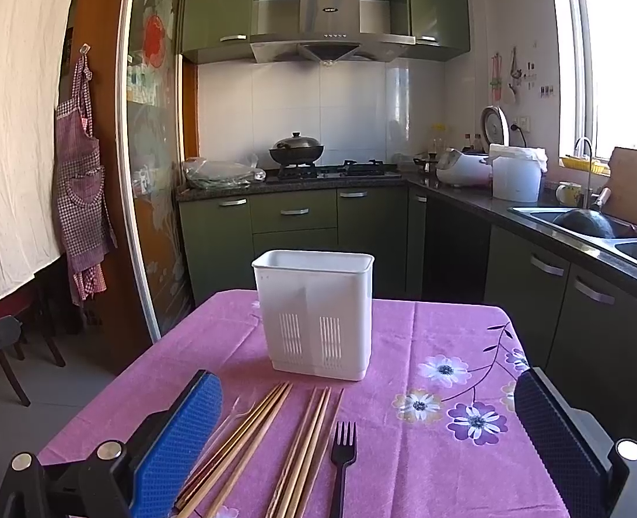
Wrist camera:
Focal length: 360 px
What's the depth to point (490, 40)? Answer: The camera is 5.6 feet from point (490, 40).
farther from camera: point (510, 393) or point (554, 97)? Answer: Point (554, 97) is deeper.
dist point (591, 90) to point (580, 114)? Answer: Close to 0.5 feet.
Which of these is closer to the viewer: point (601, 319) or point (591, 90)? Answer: Point (601, 319) is in front.
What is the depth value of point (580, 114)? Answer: Approximately 4.1 feet.
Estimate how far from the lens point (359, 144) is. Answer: About 7.8 feet.
